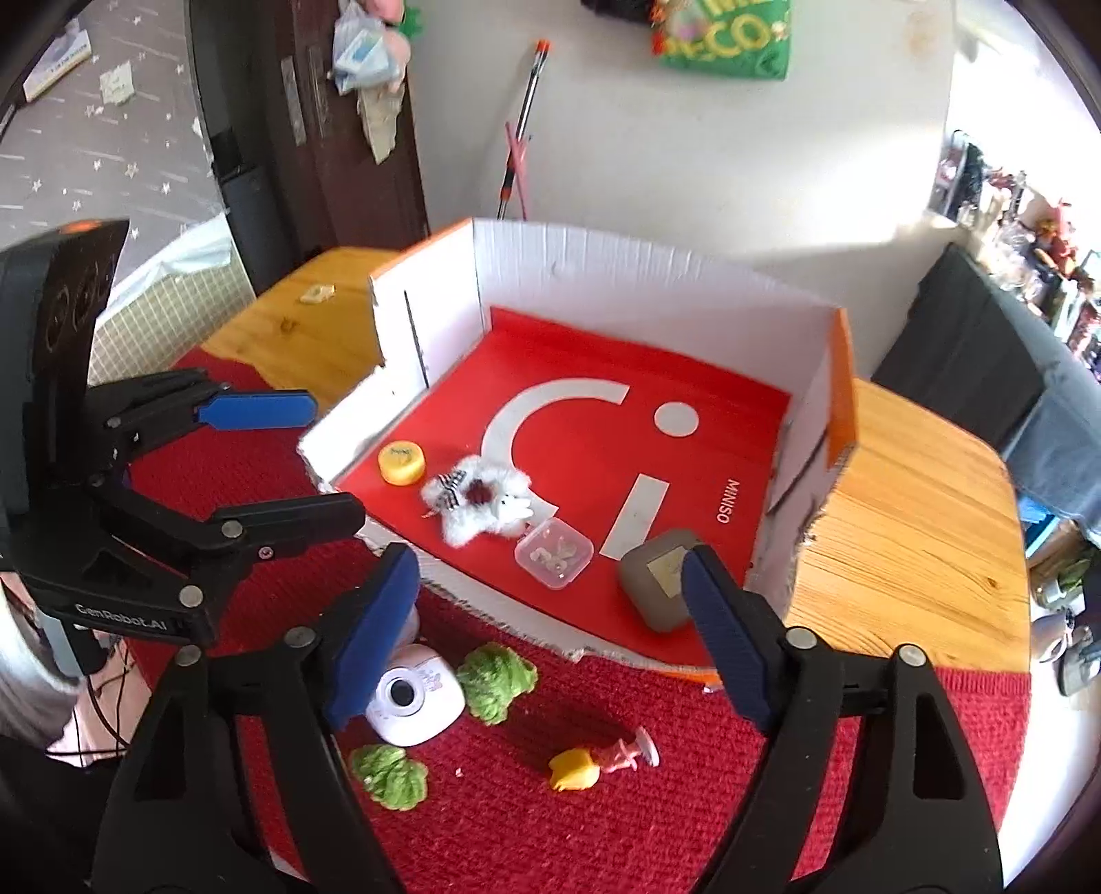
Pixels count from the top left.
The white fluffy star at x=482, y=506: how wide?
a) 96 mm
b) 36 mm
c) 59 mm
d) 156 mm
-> c
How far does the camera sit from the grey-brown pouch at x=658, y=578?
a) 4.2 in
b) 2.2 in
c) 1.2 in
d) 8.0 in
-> d
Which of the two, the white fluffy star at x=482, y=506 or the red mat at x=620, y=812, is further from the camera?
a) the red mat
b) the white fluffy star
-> b
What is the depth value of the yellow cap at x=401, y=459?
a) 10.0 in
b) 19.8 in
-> a
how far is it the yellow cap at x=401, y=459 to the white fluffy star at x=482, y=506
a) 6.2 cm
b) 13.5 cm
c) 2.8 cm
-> a
